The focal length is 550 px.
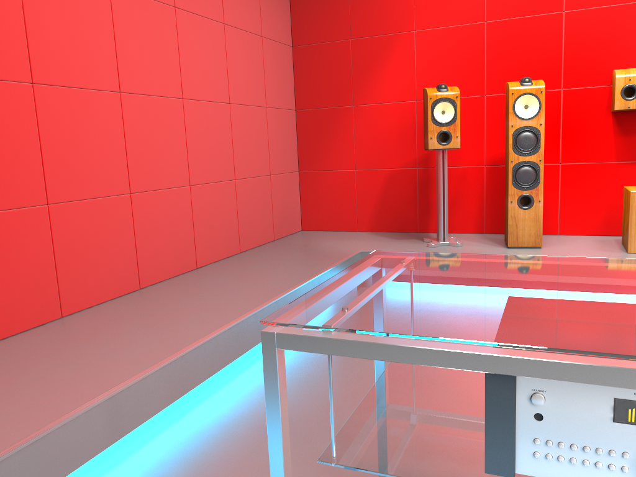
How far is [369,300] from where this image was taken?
2.88ft

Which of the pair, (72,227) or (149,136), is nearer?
(72,227)

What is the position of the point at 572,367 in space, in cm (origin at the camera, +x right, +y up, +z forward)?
(29, -15, 64)

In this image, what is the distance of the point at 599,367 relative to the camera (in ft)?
2.05

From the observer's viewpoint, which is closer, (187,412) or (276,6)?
(187,412)

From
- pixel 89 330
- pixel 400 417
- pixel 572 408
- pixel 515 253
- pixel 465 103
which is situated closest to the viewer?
pixel 572 408

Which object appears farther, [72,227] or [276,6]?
[276,6]

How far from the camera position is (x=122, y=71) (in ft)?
8.94

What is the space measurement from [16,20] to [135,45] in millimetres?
682

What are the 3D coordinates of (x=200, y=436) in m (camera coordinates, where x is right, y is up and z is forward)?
(-0.39, -0.66, 1.85)

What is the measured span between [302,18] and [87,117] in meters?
2.37

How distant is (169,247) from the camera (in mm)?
3087

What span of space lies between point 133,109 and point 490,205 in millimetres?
2558

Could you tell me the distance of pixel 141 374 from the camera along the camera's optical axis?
175 centimetres

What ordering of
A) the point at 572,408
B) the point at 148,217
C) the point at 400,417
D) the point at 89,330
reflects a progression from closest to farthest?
the point at 572,408 → the point at 400,417 → the point at 89,330 → the point at 148,217

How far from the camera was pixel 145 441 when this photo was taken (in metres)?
1.83

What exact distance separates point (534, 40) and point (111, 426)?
352 centimetres

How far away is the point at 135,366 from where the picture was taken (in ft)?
5.99

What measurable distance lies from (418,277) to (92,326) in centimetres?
171

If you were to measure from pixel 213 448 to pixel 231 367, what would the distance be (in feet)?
2.18

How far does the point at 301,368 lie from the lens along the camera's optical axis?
2377 millimetres

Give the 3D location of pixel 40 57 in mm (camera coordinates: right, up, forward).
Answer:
(-1156, 754, 2295)

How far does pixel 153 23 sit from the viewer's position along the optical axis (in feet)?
9.58
